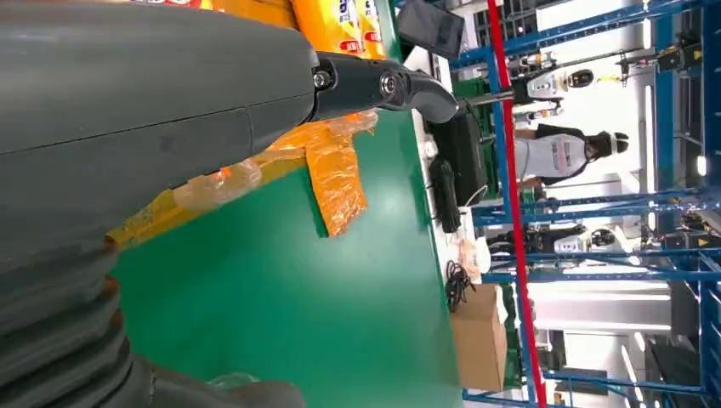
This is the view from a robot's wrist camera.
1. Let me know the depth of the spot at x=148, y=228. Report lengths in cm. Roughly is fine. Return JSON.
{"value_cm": 24}
